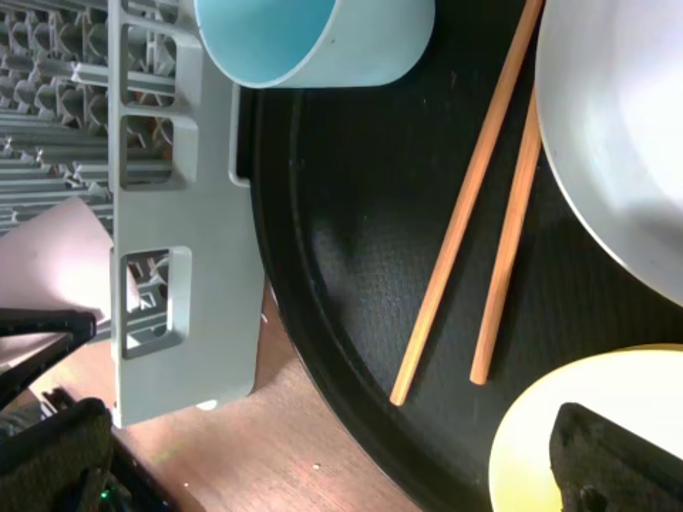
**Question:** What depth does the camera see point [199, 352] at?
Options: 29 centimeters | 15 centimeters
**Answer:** 29 centimeters

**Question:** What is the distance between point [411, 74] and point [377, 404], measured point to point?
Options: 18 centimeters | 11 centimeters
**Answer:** 18 centimeters

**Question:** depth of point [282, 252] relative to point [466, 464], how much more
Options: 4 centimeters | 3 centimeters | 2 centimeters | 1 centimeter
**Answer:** 4 centimeters

